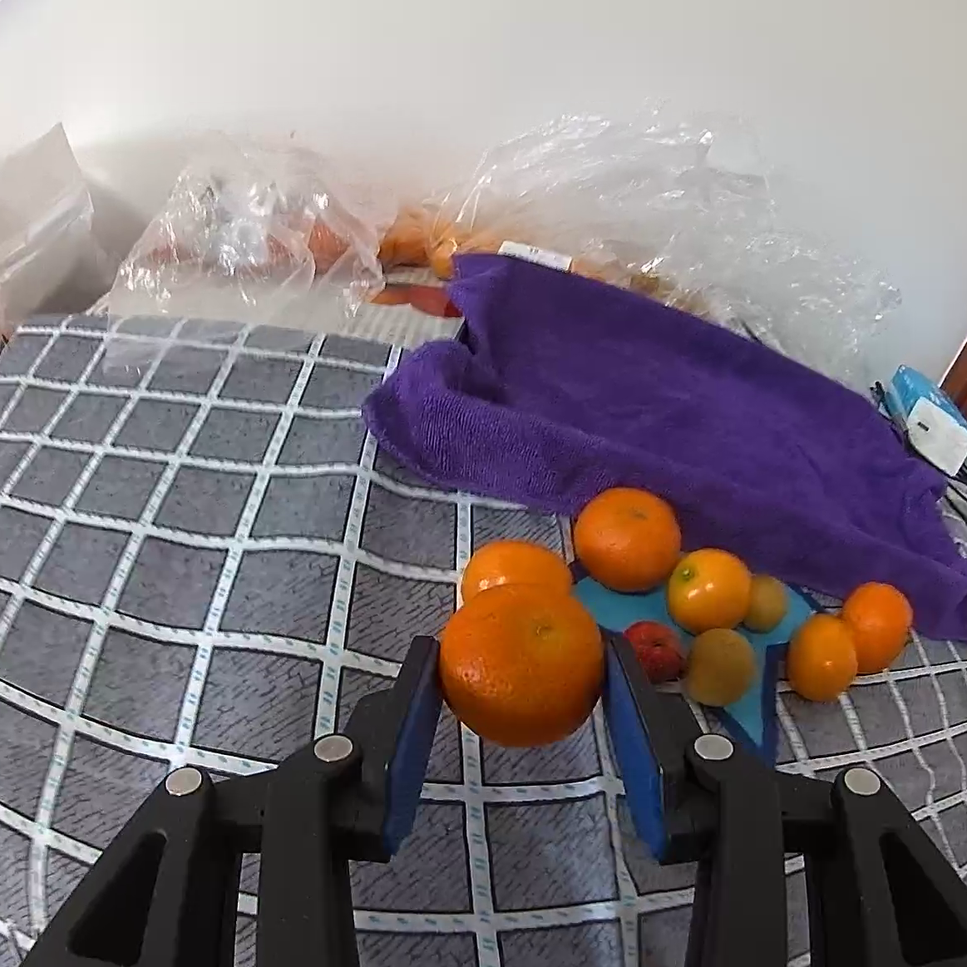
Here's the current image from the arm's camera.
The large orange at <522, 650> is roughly 3.5 cm across.
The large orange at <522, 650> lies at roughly 10.3 cm from the camera.
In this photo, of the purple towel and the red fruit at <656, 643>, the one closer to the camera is the red fruit.
